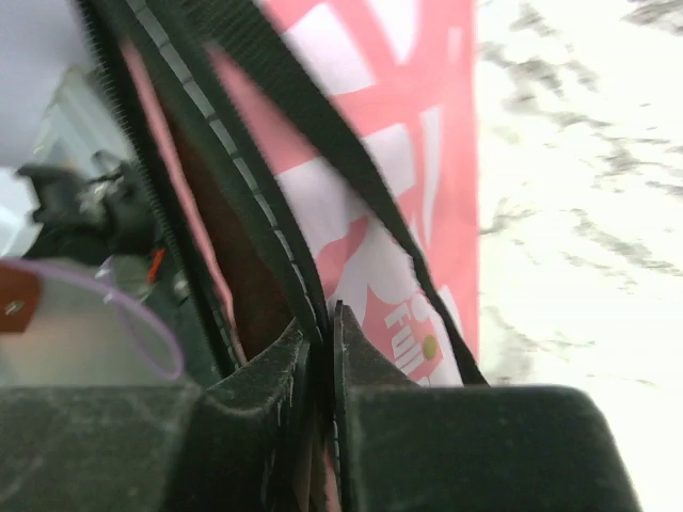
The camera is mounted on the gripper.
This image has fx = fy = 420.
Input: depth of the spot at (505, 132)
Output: 31.8 cm
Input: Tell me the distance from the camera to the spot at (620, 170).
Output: 28.3 cm
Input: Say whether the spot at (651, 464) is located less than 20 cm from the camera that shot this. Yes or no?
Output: no
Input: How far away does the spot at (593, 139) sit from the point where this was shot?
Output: 29.0 cm
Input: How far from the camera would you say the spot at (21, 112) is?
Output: 59.3 cm
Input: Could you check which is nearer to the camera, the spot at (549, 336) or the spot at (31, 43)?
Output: the spot at (549, 336)
